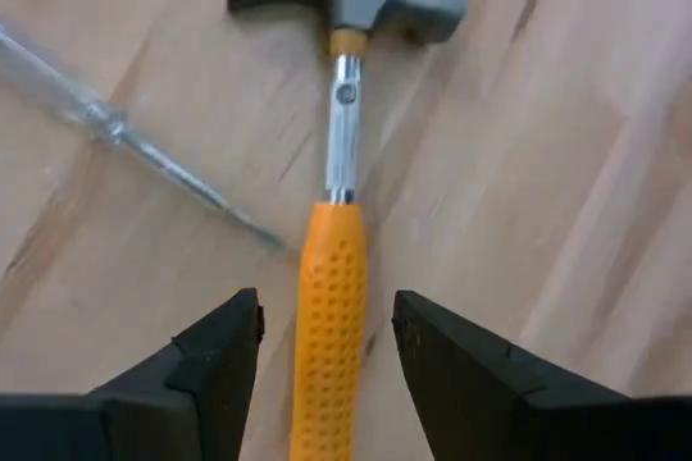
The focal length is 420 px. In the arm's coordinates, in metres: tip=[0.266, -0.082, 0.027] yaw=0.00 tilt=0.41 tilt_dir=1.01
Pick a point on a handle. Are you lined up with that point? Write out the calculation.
Handle: pixel (329, 319)
Spot straight below the gripper: (303, 295)
Offset right in the image: about 0.007 m
Offset up in the image: about -0.008 m
Image right, in the arm's axes = (cos(yaw), sin(yaw)) = (cos(0.00), sin(0.00)) = (1.000, 0.000)
Image up, in the arm's axes = (-sin(yaw), cos(yaw)) = (0.000, 1.000)
Move = offset right * image right + offset up * image up = 0.007 * (1.000, 0.000) + (-0.008) * (0.000, 1.000) = (0.007, -0.008) m
Goal = tip + move = (0.266, -0.082) + (0.007, -0.008) = (0.273, -0.090) m
Length of the move = sqrt(0.007^2 + (-0.008)^2) = 0.011 m
Lined up (within 0.02 m)? 0.011 < 0.02, so yes
